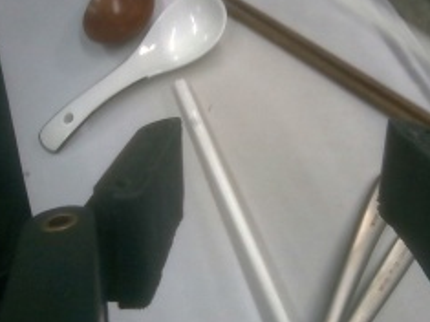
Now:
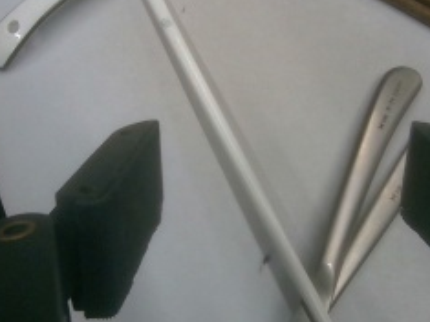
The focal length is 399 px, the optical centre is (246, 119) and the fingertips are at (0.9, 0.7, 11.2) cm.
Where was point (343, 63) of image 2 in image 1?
[343, 163]
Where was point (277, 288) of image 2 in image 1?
out of view
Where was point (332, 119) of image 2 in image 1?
[332, 212]
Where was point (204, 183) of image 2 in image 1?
[218, 263]
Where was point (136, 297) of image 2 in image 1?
out of view
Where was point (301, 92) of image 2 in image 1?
[306, 187]
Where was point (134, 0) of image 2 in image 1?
[169, 98]
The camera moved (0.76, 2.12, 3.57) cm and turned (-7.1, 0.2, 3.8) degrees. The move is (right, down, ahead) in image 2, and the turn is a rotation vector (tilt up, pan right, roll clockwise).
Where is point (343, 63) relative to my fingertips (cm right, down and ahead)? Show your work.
Match in image 1: (343, 163)
Lens distortion: small
Without the rotation = (343, 163) rotated by (7.1, -0.2, -3.8) degrees = (342, 107)
Parallax in y = 107 − 63 = 44 px
Pixels from centre = 107 − 119 = -12 px
Depth = (focal length × move down − pixels from centre × move ahead) ÷ parallax = (399 × 2.12 − (-12) × 3.57) ÷ 44 = (845.88 − (-42.84)) ÷ 44 = 888.72 ÷ 44 = 20.2 cm
Right of the camera = (x − centre x) × depth ÷ focal length = (343 − 246) × 20.2 ÷ 399 = 4.9 cm
Down from the camera = (y − centre y) × depth ÷ focal length = (63 − 119) × 20.2 ÷ 399 = -2.8 cm
From the fingertips = (right, down, depth) − fingertips = (4.9, -2.8, 20.2) − (0.9, 0.7, 11.2) = (4.0, -3.5, 9.0) cm
Is that point where the fingertips would close? no
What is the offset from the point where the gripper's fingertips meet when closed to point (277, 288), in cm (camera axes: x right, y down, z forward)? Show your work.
Match in image 1: out of view, so can't triangulate
Estimated depth ≈ 16.3 cm
Right of the camera = (x − centre x) × depth ÷ focal length = (277 − 246) × 16.3 ÷ 399 = 1.3 cm
Down from the camera = (y − centre y) × depth ÷ focal length = (288 − 119) × 16.3 ÷ 399 = 6.9 cm
From the fingertips = (right, down, depth) − fingertips = (1.3, 6.9, 16.3) − (0.9, 0.7, 11.2) = (0.4, 6.2, 5.1) cm
Is that point where the fingertips would close? no
